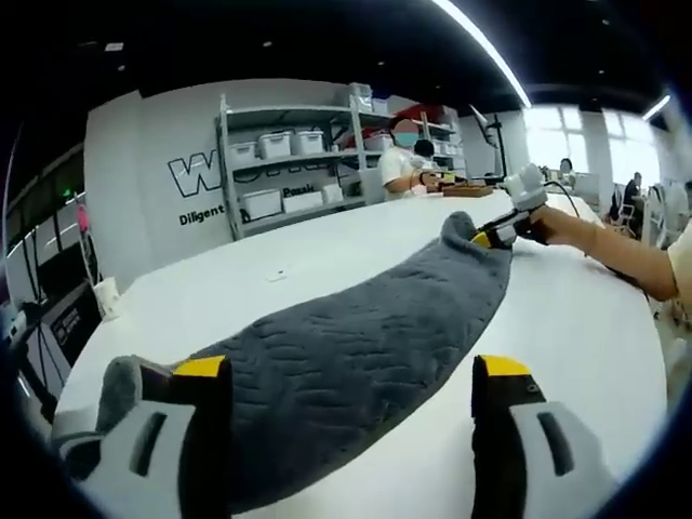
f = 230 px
[request] Where along the depth axis is the spot at pixel (506,109), counting from the camera? A rough figure will do. Use a full sentence.
[reply] The spot at pixel (506,109) lies at roughly 3.8 meters from the camera.
[request] Please tell me the depth of the spot at pixel (213,175) as seen from the camera. A rough figure will do. Use a full sentence.
[reply] Seen from the camera, the spot at pixel (213,175) lies at a depth of 2.1 meters.
[request] Compute the depth of the spot at pixel (284,88) in camera coordinates. A rough figure will do. Use a full sentence.
[reply] Seen from the camera, the spot at pixel (284,88) lies at a depth of 2.4 meters.
[request] Roughly how much farther back than the spot at pixel (332,414) is the spot at pixel (284,173)? A rough figure will do. Use a full sentence.
[reply] How much farther the spot at pixel (284,173) is than the spot at pixel (332,414) from the camera: 2.5 meters.
[request] Along the viewing direction, how far away is the spot at pixel (461,429)? A rough figure will do. Use a full sentence.
[reply] The camera sees the spot at pixel (461,429) at a depth of 0.1 meters.
